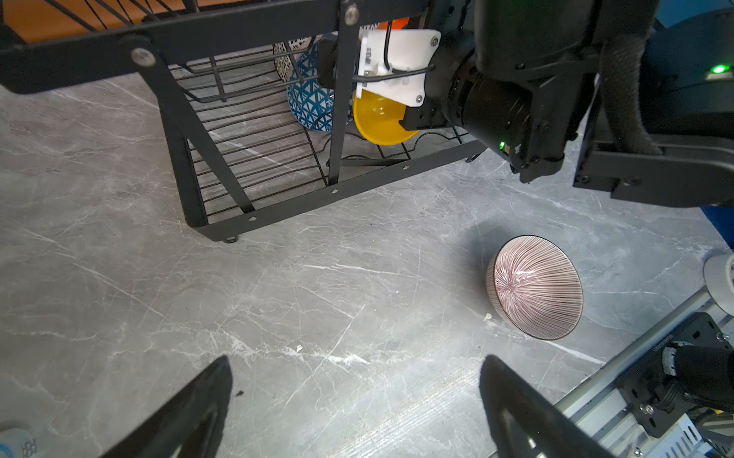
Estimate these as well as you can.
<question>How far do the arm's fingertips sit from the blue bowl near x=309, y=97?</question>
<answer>30.8 centimeters</answer>
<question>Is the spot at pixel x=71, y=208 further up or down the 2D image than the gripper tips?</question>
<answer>up</answer>
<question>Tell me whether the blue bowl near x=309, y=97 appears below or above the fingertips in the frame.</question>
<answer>above</answer>
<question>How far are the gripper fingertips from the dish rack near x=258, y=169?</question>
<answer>31.9 centimeters</answer>
